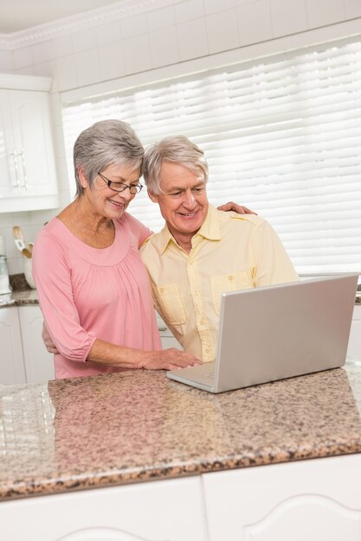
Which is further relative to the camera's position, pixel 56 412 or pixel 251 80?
pixel 251 80

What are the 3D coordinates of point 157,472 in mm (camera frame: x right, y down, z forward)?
(-40, 349, 1229)

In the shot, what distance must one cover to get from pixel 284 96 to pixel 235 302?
254 cm

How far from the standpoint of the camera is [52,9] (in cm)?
409

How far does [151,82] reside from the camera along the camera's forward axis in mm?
4137

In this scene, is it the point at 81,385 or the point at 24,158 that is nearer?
the point at 81,385

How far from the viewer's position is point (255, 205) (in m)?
3.91

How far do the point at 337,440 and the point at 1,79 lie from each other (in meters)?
3.51

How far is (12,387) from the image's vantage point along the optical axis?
6.15 ft

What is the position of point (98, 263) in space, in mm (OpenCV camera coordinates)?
(-241, -22, 2082)

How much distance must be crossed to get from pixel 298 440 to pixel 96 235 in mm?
1068

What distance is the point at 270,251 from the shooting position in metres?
2.01

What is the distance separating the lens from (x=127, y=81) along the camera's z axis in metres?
4.20

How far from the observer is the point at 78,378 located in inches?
74.1

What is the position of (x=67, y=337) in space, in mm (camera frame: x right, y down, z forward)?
(-303, 181, 1914)

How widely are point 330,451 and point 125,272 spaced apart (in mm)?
1012

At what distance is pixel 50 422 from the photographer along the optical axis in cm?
153

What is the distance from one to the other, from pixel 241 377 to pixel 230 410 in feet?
0.41

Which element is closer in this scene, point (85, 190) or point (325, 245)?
point (85, 190)

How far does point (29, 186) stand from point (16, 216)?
419mm

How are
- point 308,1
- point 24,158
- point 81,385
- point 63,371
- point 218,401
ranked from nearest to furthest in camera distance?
1. point 218,401
2. point 81,385
3. point 63,371
4. point 308,1
5. point 24,158

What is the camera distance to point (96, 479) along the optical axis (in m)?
1.23

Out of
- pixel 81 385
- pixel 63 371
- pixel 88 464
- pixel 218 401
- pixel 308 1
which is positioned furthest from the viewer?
pixel 308 1
